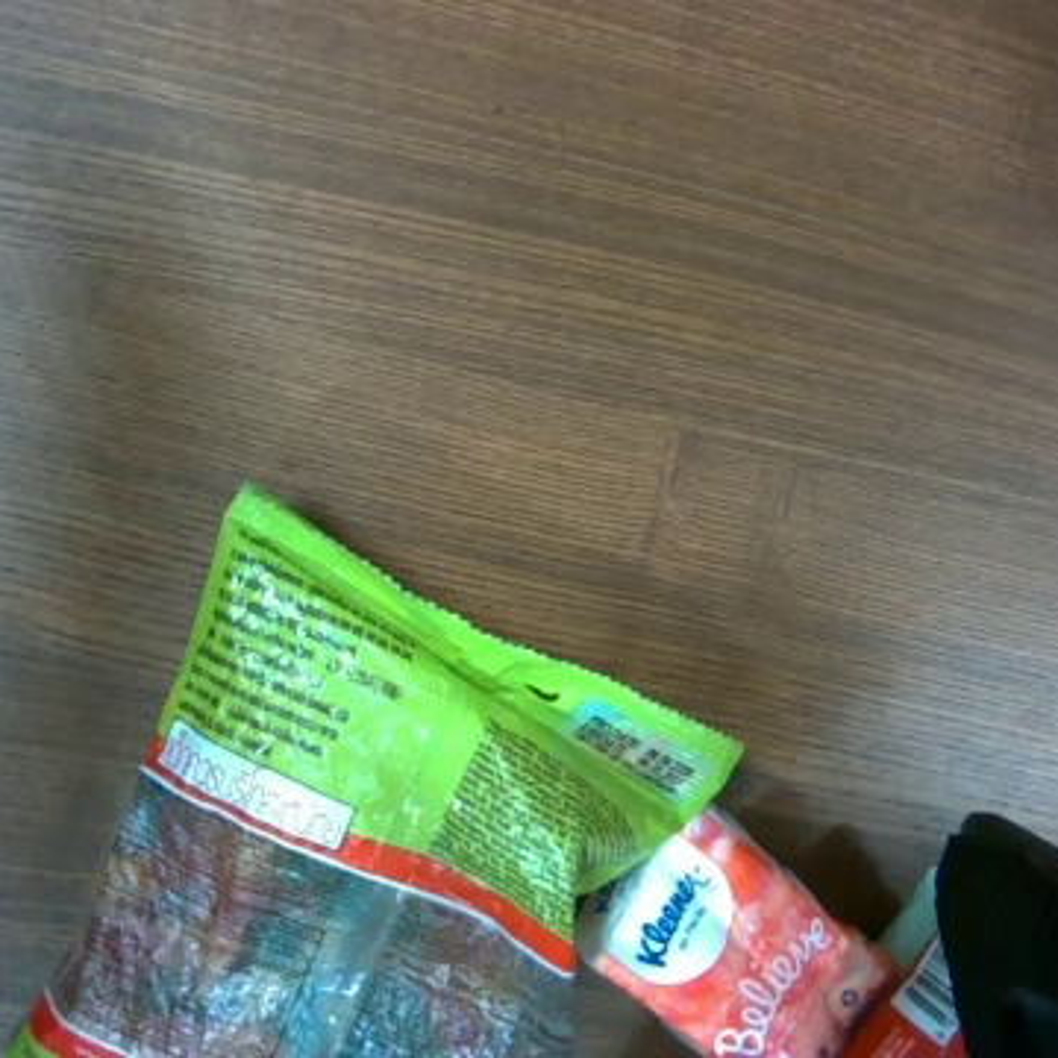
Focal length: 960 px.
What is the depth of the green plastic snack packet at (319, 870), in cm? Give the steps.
True size ≈ 11.4 cm
Edge pixels: (141, 776), (567, 1001)
Size in the image = √((567 - 141)² + (1001 - 776)²) = 482 px
Depth = focal length × true size / size in the image = 960 × 11.4 / 482 = 22.7 cm
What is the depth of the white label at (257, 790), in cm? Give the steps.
True size ≈ 4.7 cm
Edge pixels: (166, 743), (341, 834)
Size in the image = √((341 - 166)² + (834 - 743)²) = 197 px
Depth = focal length × true size / size in the image = 960 × 4.7 / 197 = 22.9 cm
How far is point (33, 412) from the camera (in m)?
0.250
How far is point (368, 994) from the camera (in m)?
0.232
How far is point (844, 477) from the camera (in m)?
0.285
